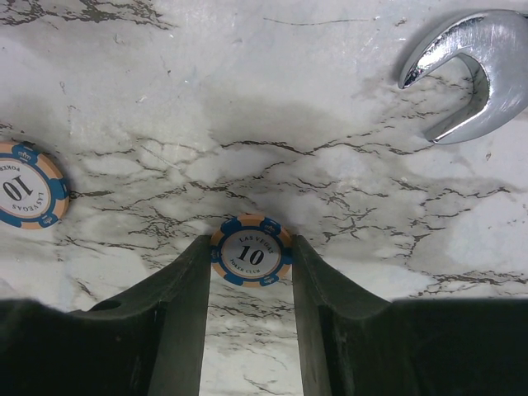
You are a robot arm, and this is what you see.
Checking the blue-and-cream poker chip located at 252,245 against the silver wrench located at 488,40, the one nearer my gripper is the blue-and-cream poker chip.
